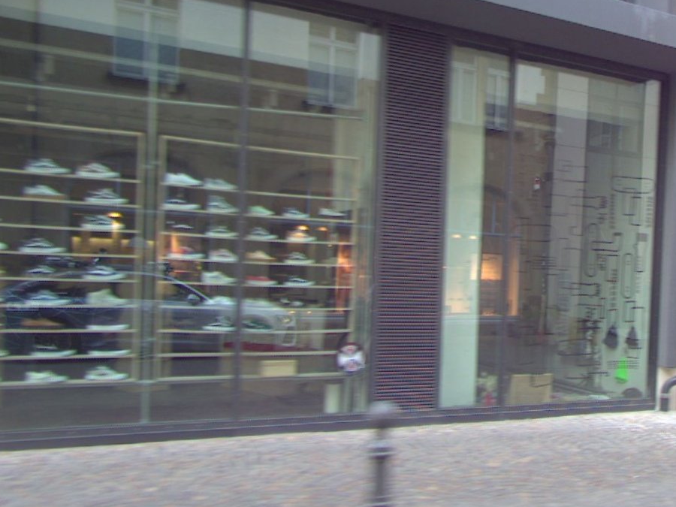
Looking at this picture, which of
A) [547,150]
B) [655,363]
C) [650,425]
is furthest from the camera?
[547,150]

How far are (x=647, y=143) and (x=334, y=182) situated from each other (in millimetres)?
3713

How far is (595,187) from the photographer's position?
30.6 feet

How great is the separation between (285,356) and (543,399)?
2822 mm

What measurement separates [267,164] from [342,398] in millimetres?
7370

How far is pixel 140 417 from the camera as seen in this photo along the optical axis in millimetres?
6525

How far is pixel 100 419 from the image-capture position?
642 cm

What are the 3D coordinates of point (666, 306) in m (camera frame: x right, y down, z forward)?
(3.77, 0.58, 8.01)

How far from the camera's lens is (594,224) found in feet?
30.5

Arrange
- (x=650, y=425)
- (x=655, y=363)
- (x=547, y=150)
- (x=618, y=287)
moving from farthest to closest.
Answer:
(x=547, y=150) → (x=618, y=287) → (x=655, y=363) → (x=650, y=425)

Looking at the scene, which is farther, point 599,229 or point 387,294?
point 599,229

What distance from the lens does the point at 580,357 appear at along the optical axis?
30.9ft

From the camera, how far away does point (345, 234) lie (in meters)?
7.01

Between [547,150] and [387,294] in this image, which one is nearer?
[387,294]

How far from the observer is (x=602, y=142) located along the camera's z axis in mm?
9276

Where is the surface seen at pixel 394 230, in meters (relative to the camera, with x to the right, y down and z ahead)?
(0.56, -0.21, 7.21)

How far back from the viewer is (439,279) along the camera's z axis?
773 centimetres

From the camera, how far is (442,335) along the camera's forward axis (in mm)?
7697

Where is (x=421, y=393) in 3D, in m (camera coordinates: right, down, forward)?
(0.82, 1.33, 7.19)

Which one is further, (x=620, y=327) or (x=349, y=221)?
(x=620, y=327)

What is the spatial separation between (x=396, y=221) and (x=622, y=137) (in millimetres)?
3585

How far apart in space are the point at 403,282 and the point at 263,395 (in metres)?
1.64

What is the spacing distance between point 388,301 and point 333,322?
576mm
